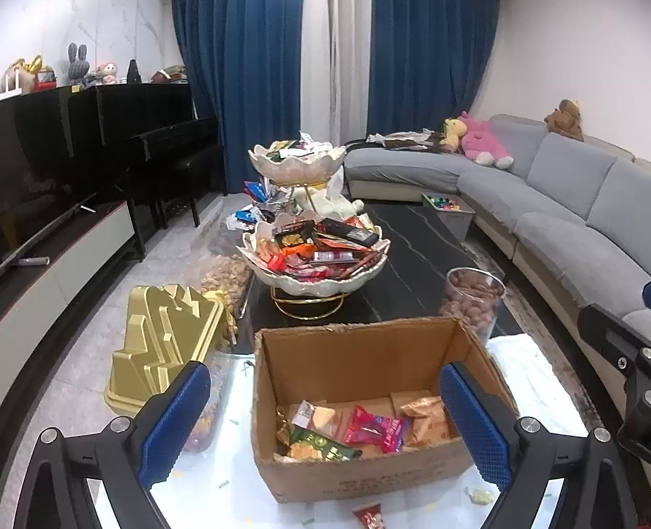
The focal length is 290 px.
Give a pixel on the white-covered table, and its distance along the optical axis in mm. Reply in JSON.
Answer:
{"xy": [243, 472], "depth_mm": 283}

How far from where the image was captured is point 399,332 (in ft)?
1.024

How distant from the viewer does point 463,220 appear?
162.2cm

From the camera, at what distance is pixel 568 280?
0.782 metres

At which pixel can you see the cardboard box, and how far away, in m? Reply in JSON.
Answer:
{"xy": [356, 463], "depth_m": 0.182}

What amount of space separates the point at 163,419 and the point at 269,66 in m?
2.603

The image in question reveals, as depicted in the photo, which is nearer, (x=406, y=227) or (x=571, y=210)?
(x=406, y=227)

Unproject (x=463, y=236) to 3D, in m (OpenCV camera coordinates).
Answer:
(0.853, -0.182, 1.678)

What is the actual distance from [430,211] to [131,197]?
1550mm

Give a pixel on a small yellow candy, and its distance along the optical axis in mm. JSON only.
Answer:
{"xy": [481, 497], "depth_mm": 231}

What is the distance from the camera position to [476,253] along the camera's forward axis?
158.2 centimetres

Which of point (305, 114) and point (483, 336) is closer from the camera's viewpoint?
point (483, 336)

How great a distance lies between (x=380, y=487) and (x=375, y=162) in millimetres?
1814

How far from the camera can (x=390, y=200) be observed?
6.306 ft

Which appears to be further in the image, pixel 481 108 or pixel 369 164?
pixel 481 108

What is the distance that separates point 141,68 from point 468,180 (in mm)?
2660

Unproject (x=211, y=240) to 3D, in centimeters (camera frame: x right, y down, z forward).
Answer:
(-21.8, -4.7, 53.3)

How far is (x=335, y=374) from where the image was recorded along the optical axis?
33.7cm

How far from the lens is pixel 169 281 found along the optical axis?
1.361 m

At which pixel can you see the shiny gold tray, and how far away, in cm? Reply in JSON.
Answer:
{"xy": [161, 339], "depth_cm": 28.8}

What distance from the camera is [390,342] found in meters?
0.319
